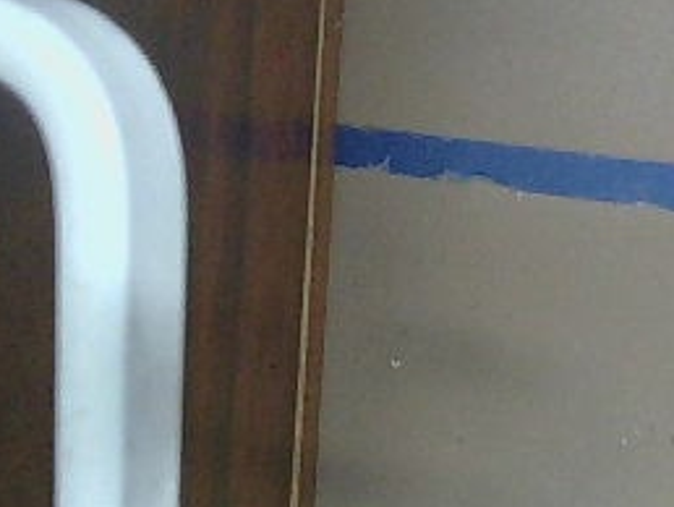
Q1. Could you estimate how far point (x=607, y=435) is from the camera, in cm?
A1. 26.4 centimeters

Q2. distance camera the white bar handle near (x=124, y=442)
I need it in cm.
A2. 11.2 centimeters

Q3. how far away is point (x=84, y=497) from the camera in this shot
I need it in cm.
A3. 11.2 centimeters

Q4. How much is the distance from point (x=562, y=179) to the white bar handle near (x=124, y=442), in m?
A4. 0.165 meters

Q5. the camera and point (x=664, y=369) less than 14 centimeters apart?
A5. No

